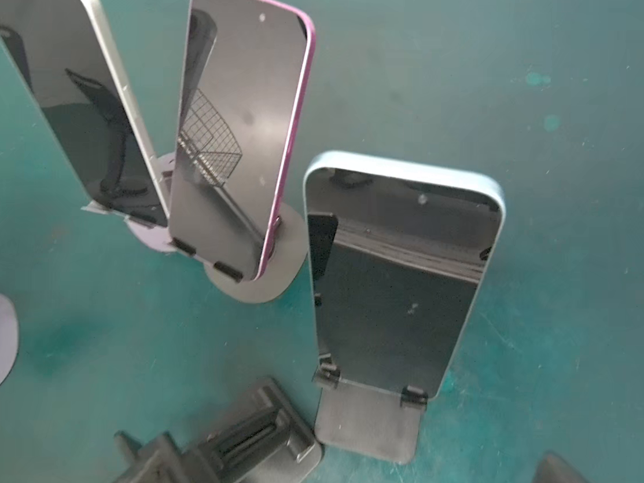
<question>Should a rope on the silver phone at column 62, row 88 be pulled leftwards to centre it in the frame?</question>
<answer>no</answer>
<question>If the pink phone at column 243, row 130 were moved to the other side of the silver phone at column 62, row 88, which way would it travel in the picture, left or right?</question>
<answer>left</answer>
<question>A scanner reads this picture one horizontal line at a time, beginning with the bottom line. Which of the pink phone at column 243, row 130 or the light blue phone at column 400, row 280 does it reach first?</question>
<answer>the light blue phone</answer>
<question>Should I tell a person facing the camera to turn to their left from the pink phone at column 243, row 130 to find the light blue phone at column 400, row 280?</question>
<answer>yes</answer>
